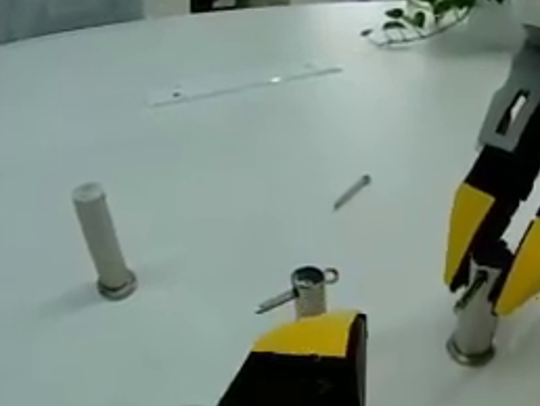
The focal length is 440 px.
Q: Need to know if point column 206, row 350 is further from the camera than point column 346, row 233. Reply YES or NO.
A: NO
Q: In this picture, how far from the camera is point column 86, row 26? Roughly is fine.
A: It's about 100 centimetres away.
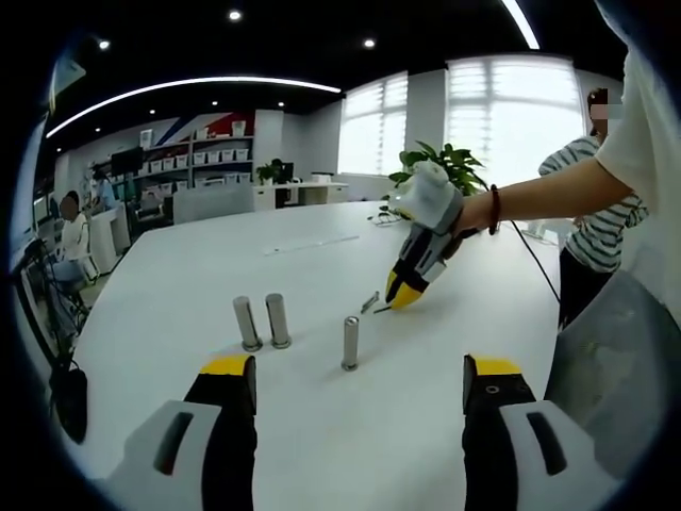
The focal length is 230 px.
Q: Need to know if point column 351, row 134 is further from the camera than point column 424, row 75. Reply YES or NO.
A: YES
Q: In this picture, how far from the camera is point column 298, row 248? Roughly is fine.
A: It's about 56 centimetres away.
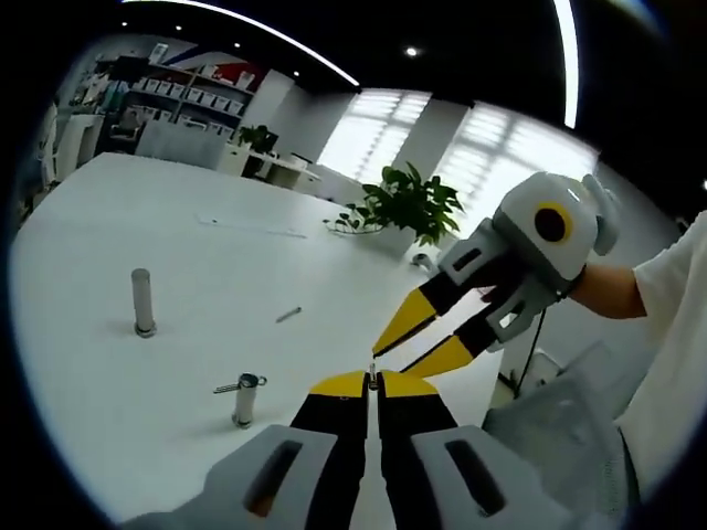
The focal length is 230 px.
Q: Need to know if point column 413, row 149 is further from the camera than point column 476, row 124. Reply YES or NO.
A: YES
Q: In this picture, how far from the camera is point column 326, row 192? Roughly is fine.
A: It's about 369 centimetres away.
